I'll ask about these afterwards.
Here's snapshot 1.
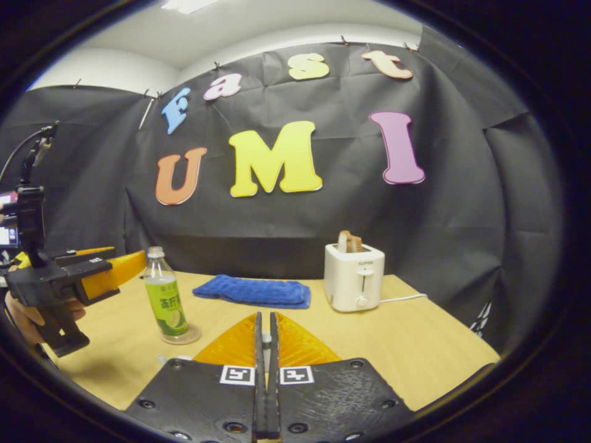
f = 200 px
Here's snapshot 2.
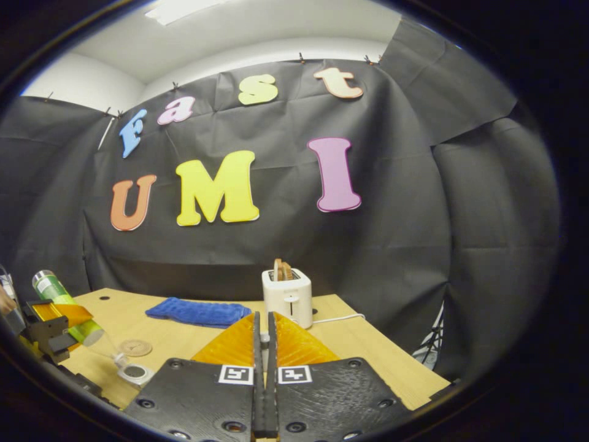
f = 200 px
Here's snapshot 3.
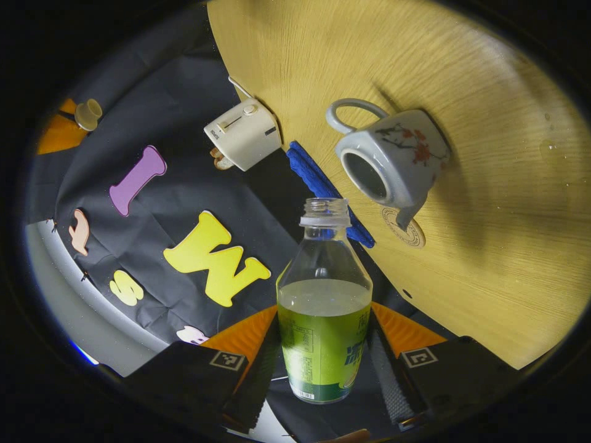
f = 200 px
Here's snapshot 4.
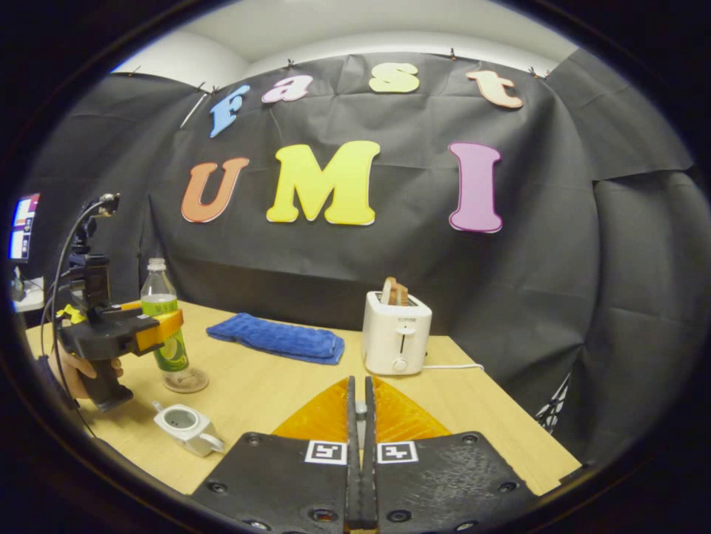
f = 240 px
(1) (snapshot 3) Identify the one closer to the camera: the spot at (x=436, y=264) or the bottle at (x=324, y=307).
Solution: bottle at (x=324, y=307)
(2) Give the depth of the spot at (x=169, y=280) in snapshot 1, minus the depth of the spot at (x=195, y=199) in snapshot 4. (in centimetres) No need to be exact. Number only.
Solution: -51
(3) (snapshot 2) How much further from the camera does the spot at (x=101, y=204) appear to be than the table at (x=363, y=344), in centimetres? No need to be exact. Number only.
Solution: 37
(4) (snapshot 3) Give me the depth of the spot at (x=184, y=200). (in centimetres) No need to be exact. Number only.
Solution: 60
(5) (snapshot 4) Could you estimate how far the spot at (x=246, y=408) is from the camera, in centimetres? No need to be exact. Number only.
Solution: 29
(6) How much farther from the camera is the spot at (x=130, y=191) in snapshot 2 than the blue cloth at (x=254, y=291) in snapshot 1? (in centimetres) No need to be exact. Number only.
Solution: 18
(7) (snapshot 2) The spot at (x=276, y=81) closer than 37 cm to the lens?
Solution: no
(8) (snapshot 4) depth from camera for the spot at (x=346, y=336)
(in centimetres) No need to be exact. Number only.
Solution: 66
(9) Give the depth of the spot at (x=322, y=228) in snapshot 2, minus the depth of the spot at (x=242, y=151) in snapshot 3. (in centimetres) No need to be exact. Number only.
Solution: 25
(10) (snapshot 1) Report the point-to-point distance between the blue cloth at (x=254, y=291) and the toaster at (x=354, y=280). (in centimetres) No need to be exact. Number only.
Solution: 30
